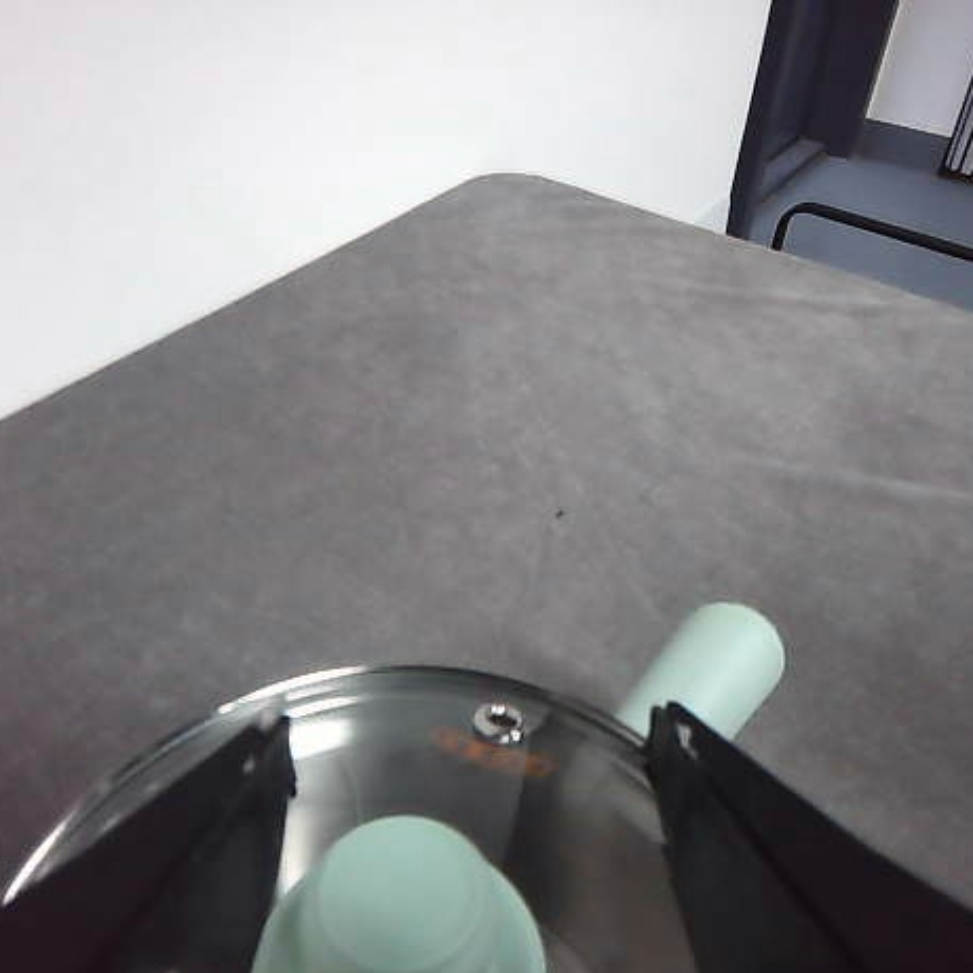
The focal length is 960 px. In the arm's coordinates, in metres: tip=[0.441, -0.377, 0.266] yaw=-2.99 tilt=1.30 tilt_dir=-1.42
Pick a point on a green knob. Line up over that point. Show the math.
Green knob: at (395, 929)
Going straight down, the gripper lands at: (483, 923)
Offset right in the picture ~ -0.013 m
Offset up in the picture ~ -0.002 m
Picture right, in the arm's axes = (cos(yaw), sin(yaw)) = (cos(-2.99), sin(-2.99)) = (-0.989, -0.151)
Picture up, in the arm's axes = (-sin(yaw), cos(yaw)) = (0.151, -0.989)
Move = offset right * picture right + offset up * picture up = -0.013 * (-0.989, -0.151) + (-0.002) * (0.151, -0.989) = (0.013, 0.004) m
Target = tip + move = (0.441, -0.377) + (0.013, 0.004) = (0.454, -0.373) m
Distance to move = sqrt(0.013**2 + 0.004**2) = 0.014 m
Lined up already (within 0.02 m)? 0.014 < 0.02, so yes
